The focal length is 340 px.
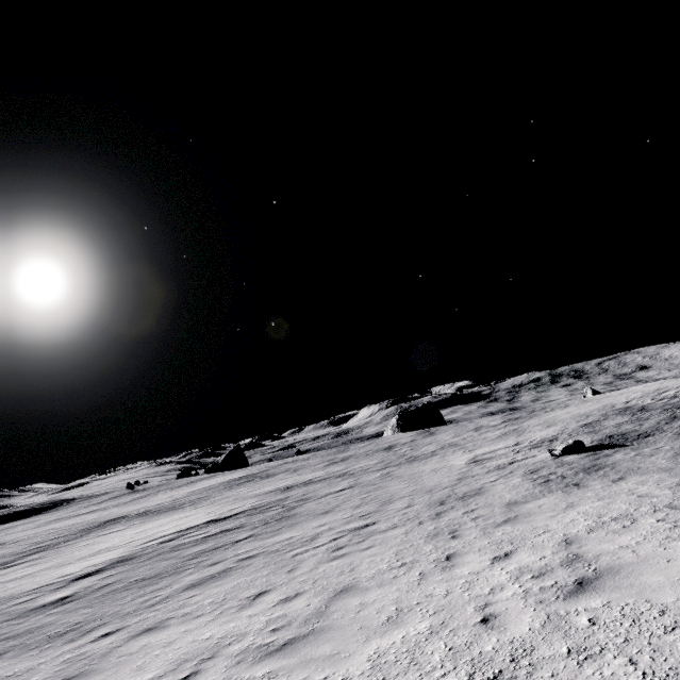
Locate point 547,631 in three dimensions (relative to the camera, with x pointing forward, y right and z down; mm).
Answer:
(3575, 2190, 3084)

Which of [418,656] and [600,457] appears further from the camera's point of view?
[600,457]

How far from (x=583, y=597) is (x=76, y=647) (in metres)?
9.33

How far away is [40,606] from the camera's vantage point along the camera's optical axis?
11.0m

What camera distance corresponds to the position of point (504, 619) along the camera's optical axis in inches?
159

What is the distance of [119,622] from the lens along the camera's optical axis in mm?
7838

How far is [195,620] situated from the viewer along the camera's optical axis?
6.74m

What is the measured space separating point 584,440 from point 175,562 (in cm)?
2046

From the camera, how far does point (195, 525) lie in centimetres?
2070

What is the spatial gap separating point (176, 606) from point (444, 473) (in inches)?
565

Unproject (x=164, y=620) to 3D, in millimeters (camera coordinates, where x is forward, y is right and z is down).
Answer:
(7159, -3698, 5938)

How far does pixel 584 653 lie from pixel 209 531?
18.3m

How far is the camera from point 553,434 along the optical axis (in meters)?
23.3

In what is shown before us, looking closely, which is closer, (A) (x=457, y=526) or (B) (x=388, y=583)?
(B) (x=388, y=583)

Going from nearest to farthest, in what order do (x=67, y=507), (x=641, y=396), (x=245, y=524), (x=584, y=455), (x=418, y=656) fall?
(x=418, y=656)
(x=584, y=455)
(x=245, y=524)
(x=641, y=396)
(x=67, y=507)

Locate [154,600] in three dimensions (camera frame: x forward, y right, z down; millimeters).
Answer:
(8825, -4806, 6793)

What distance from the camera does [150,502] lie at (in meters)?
44.4

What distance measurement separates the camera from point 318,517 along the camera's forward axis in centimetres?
1457

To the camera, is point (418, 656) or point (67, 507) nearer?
point (418, 656)

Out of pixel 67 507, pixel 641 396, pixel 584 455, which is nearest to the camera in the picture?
pixel 584 455

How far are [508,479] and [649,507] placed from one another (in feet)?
23.2

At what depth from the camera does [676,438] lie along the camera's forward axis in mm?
13039

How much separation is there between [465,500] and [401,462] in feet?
56.1
